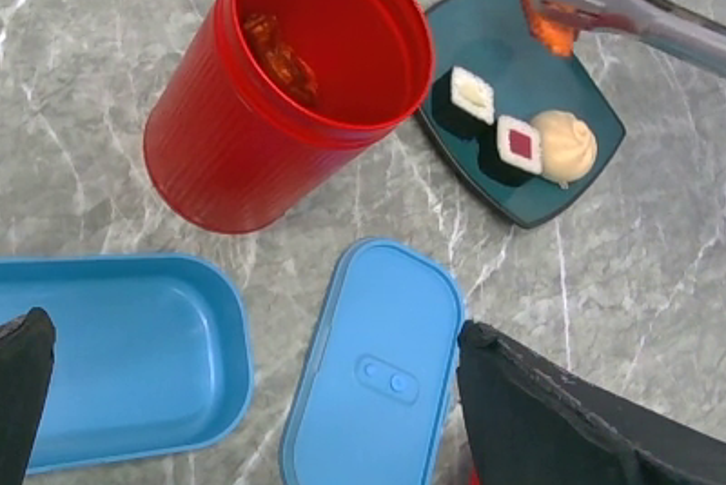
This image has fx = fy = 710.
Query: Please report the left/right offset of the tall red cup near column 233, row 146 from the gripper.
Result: 0.8 inches left.
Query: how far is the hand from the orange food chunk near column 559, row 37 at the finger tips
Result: 17.5 inches.
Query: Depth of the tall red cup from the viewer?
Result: 13.7 inches.
